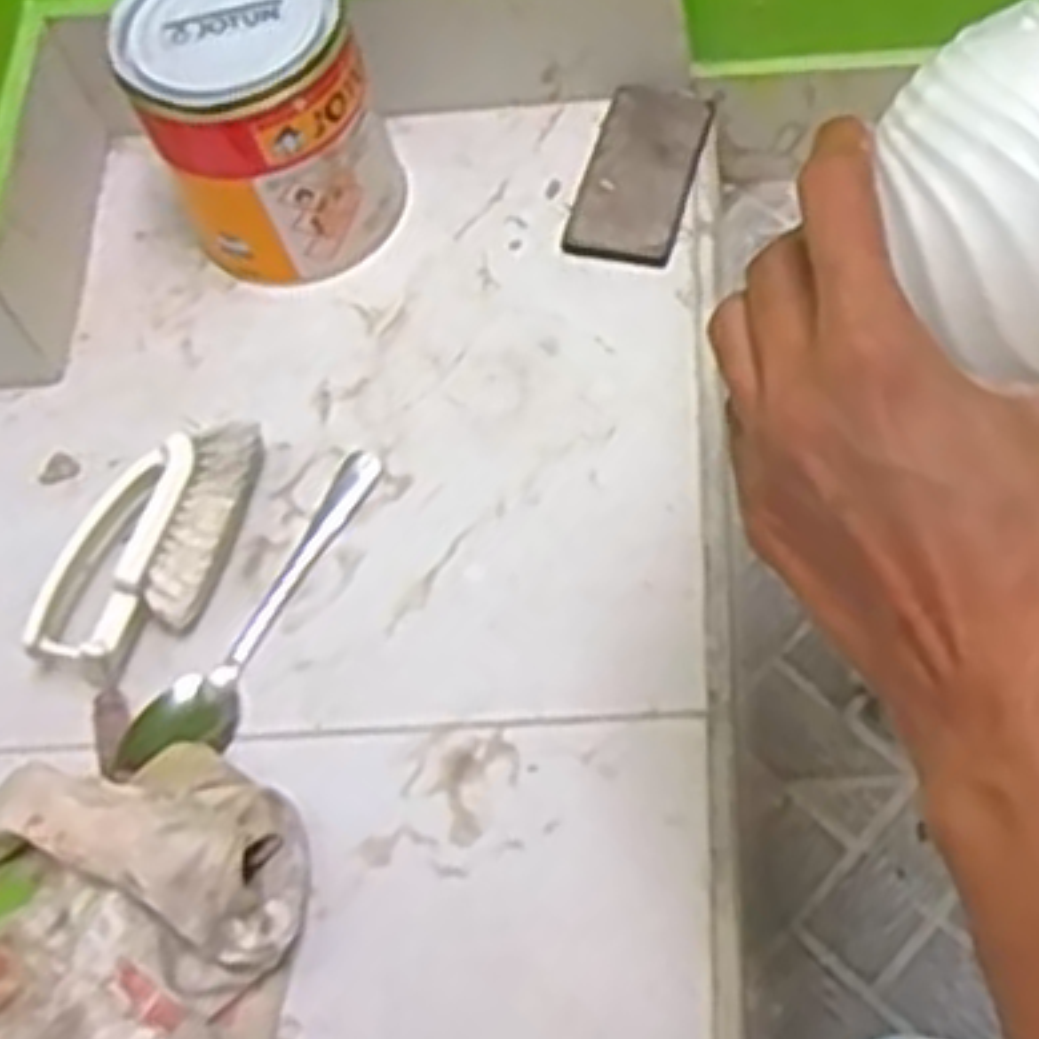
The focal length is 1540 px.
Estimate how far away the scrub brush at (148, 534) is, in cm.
68.3
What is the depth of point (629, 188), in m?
0.81
